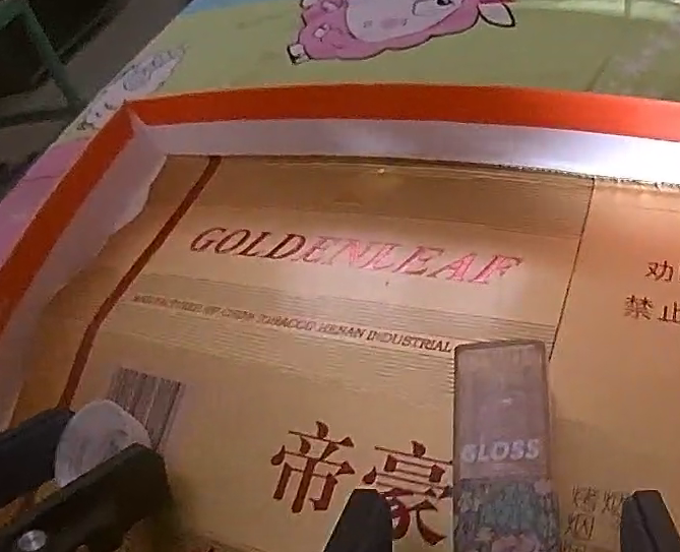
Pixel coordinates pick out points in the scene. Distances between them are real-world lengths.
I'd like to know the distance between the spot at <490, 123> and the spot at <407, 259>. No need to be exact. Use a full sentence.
The segment joining the spot at <490, 123> and the spot at <407, 259> has a length of 2 inches.
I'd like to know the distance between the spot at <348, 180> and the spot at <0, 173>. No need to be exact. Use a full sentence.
The segment joining the spot at <348, 180> and the spot at <0, 173> has a length of 68 inches.
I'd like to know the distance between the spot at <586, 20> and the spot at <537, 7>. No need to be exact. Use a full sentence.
The segment joining the spot at <586, 20> and the spot at <537, 7> has a length of 1 inch.
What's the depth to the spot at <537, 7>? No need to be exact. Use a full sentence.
The image puts the spot at <537, 7> at a depth of 11 inches.
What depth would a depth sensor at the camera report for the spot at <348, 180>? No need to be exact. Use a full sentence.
Measured from the camera, the spot at <348, 180> is 8 inches away.
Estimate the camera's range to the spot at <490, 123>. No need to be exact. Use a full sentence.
As far as I can tell, the spot at <490, 123> is 7 inches from the camera.
